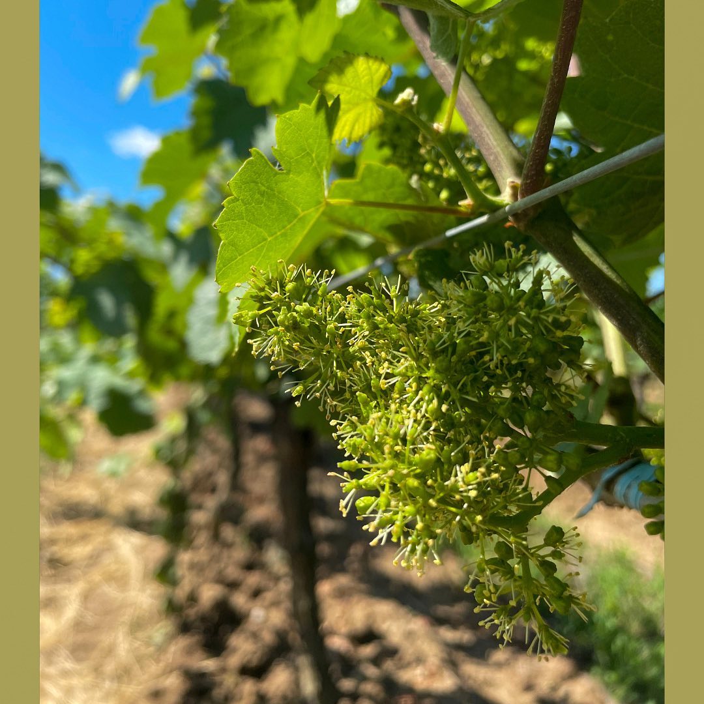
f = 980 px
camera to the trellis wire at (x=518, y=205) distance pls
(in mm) 254 millimeters
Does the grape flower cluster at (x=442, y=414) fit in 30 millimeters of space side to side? Nope
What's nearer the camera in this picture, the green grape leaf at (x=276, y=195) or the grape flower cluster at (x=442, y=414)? The grape flower cluster
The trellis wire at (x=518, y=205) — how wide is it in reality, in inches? 0.1 inches
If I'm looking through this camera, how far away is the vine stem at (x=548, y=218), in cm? 26.4 centimeters
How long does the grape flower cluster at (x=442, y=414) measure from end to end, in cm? 11.5 centimeters
